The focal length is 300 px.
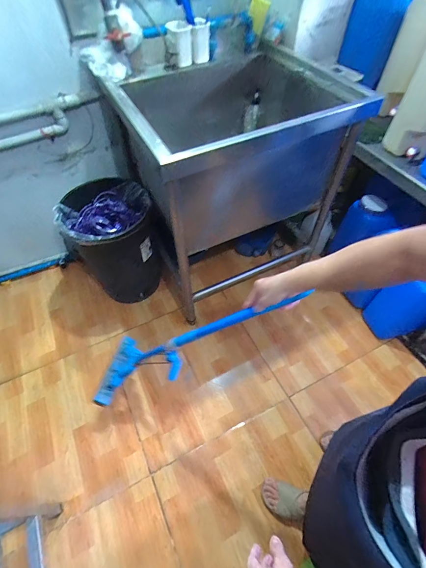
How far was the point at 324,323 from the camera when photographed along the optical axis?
152.4 centimetres

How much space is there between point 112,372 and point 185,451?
430 millimetres

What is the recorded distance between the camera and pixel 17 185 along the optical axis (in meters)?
1.415

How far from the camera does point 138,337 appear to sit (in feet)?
4.914

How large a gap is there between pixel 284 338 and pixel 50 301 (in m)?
1.264

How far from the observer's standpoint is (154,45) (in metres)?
1.121

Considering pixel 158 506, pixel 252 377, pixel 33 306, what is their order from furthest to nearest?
1. pixel 33 306
2. pixel 252 377
3. pixel 158 506

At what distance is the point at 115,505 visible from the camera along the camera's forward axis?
1.064 meters

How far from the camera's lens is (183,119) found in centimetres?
132.8

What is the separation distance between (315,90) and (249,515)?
156.1 cm

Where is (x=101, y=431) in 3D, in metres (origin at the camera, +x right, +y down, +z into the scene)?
(-0.456, 0.607, 1.214)

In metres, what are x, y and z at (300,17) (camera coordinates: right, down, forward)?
(0.351, -1.074, 1.192)

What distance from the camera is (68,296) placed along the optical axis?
5.379 feet

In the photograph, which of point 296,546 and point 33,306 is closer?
point 296,546

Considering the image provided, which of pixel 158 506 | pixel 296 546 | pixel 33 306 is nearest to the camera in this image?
pixel 296 546

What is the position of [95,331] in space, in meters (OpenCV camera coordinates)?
(-0.600, 0.245, 1.516)

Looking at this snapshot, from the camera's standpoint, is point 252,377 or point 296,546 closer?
point 296,546

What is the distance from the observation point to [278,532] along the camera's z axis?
100.0 cm

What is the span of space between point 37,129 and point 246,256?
1205 millimetres

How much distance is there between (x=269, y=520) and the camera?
3.351 feet

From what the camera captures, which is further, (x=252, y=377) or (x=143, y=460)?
(x=252, y=377)

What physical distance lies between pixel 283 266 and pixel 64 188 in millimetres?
1213

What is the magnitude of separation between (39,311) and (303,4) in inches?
71.62
